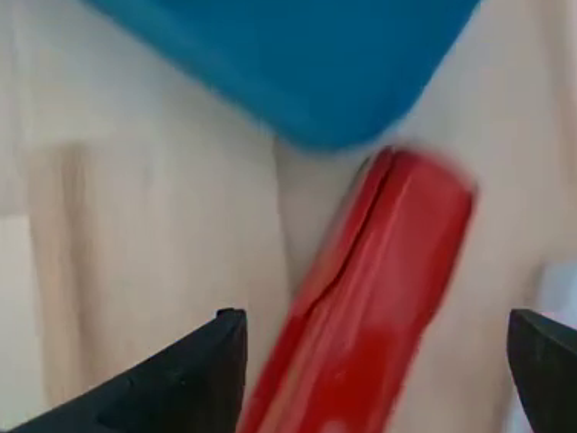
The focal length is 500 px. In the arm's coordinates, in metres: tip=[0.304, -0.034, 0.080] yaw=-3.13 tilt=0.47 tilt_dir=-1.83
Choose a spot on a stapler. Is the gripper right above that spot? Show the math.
Stapler: at (351, 329)
Spot straight below the gripper: (355, 327)
Error right in the picture ~ -0.001 m
Error up in the picture ~ -0.001 m
Picture right, in the arm's axes = (cos(yaw), sin(yaw)) = (cos(-3.13), sin(-3.13)) = (-1.000, -0.012)
Picture up, in the arm's axes = (-sin(yaw), cos(yaw)) = (0.012, -1.000)
Move = error right * picture right + error up * picture up = -0.001 * (-1.000, -0.012) + (-0.001) * (0.012, -1.000) = (0.001, 0.001) m
Goal = tip + move = (0.304, -0.034) + (0.001, 0.001) = (0.305, -0.033) m
Length of the move = sqrt(0.001**2 + 0.001**2) = 0.001 m
Lined up (within 0.02 m)? 0.001 < 0.02, so yes
